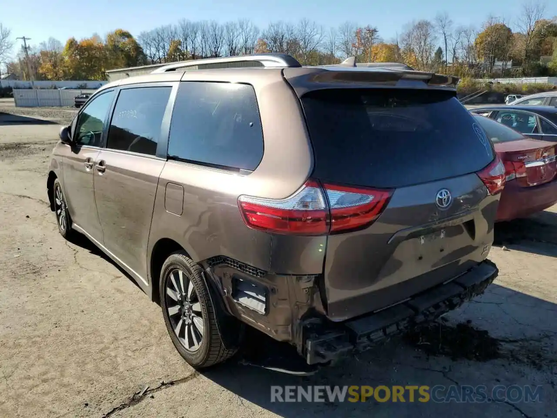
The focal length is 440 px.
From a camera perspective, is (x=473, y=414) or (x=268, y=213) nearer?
(x=268, y=213)

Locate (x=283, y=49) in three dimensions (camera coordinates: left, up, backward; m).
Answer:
(-0.55, 19.23, -52.59)

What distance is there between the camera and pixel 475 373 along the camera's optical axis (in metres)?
2.93

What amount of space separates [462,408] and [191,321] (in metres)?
1.78

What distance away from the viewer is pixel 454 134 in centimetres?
276

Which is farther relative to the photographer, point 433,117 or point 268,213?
point 433,117

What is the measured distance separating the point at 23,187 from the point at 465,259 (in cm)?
864

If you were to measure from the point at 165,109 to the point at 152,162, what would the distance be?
40 centimetres

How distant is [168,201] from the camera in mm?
2836

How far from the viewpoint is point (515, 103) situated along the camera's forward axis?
11.9m

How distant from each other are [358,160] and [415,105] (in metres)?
0.75

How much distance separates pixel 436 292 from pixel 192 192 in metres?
1.61

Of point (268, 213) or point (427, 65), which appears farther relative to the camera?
point (427, 65)

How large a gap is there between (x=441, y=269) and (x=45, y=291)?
3568 mm

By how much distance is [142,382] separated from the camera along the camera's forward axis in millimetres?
2861

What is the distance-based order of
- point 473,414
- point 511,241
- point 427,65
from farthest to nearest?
point 427,65
point 511,241
point 473,414

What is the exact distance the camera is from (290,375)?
2.95m

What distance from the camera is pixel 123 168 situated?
11.2 feet

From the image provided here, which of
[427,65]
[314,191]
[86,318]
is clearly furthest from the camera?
[427,65]

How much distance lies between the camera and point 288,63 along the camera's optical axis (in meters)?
2.59

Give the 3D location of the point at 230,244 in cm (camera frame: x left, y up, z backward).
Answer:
(26, -19, -234)

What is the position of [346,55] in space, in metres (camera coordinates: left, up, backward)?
(-9.11, 20.59, -58.38)

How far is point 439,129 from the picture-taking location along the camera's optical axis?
2.68 metres
